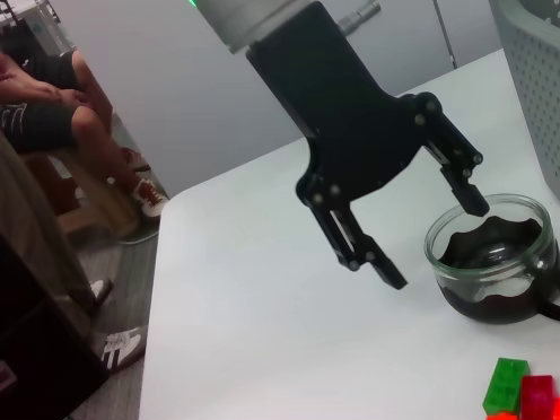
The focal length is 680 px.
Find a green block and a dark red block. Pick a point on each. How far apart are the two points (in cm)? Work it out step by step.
Green block: at (505, 385), depth ~ 35.6 cm
Dark red block: at (537, 387), depth ~ 34.7 cm
Offset across the image ~ 1.5 cm
Depth offset = 35.6 - 34.7 = 0.9 cm
Straight-line distance = sqrt(offset across the image**2 + depth offset**2) = sqrt(1.5**2 + 0.9**2) = 1.7 cm
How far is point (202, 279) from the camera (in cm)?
57.0
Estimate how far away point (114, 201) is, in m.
2.233
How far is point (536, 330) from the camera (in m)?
0.395
